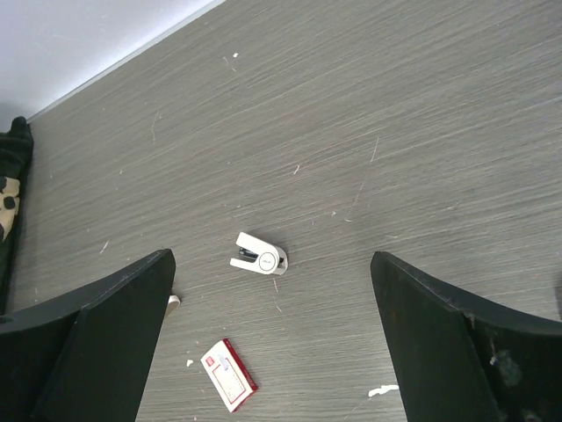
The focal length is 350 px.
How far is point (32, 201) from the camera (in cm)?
67.0
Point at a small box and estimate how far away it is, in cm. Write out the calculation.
Pixel: (225, 368)
Edge pixels: (211, 348), (244, 400)
Apparent span = √((244 - 211)² + (400 - 348)²) = 62 px
Actual span ≈ 7.0 cm
Distance = focal length × actual span / apparent span = 350 × 7.0 / 62 = 39.5 cm
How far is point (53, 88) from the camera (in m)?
0.67
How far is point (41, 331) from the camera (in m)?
0.07
